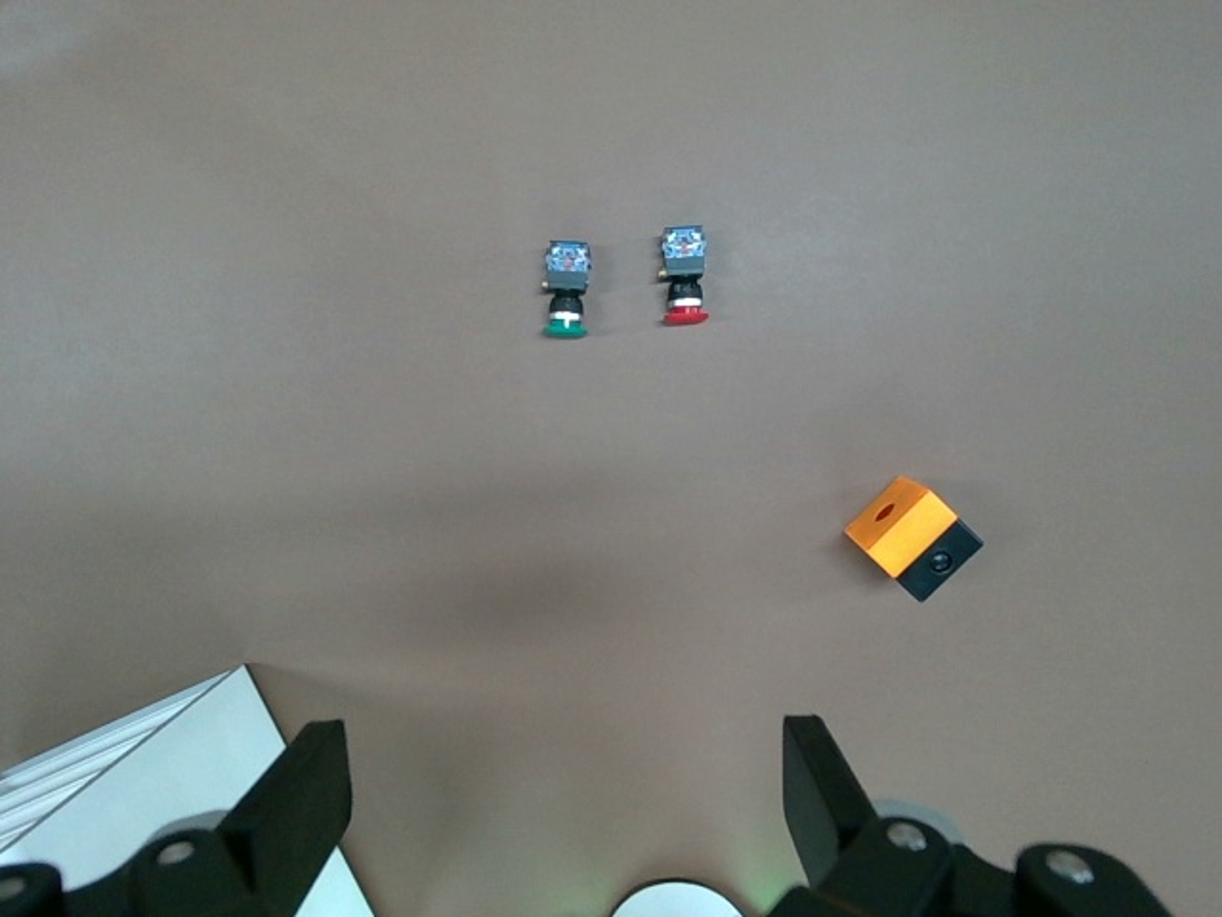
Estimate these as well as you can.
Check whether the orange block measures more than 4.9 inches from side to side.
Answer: nope
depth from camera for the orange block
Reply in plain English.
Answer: Close to 23.5 inches.
